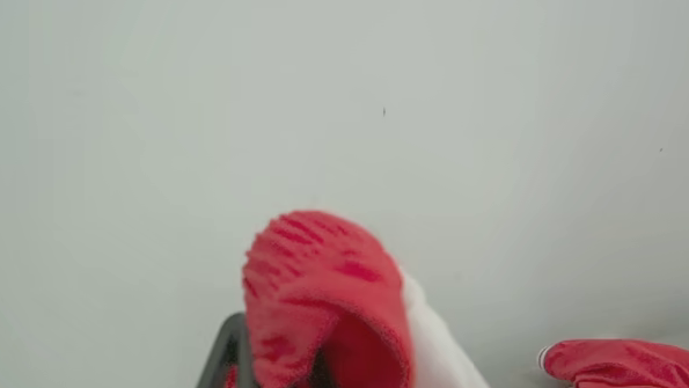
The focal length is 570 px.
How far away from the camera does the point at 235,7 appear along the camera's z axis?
24.30 inches

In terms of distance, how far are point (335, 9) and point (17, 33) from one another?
33.7 cm

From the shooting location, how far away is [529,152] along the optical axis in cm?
89.7

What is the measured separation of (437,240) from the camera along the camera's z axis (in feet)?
2.822

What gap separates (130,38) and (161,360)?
0.387 meters

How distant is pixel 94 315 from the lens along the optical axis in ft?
2.037

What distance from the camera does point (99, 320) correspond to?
0.626 meters

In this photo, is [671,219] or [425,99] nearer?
[425,99]

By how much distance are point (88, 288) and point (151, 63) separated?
0.260 metres

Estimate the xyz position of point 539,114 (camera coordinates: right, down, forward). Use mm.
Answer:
(272, -109, 882)

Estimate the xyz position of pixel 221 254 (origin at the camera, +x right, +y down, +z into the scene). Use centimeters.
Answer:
(-15.0, 7.3, 68.6)

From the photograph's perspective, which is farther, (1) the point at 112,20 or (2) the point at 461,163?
(2) the point at 461,163

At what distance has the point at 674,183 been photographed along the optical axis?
43.34 inches

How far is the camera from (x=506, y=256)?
0.945 meters

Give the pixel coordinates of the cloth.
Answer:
[321, 307]

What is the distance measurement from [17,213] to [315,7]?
1.285 feet

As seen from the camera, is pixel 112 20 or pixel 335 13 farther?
pixel 335 13

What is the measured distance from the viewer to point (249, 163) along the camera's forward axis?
67.3cm
